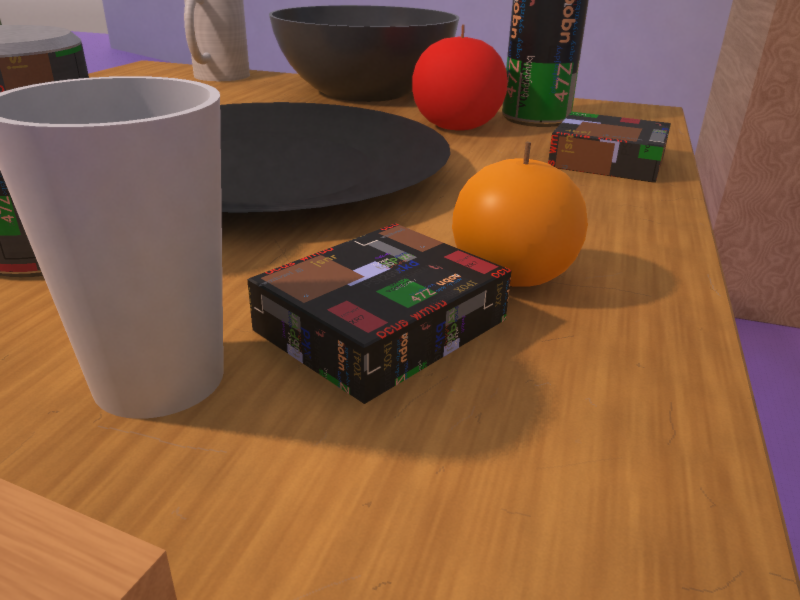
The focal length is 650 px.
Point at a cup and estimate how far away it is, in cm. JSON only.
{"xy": [125, 229], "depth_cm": 19.4}
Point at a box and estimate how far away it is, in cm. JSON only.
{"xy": [609, 146], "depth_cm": 47.7}
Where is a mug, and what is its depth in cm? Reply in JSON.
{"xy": [217, 39], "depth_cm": 73.6}
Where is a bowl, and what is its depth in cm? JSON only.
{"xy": [359, 49], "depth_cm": 60.9}
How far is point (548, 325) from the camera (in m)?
0.299
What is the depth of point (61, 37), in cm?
30.1
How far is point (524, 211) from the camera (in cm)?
29.3
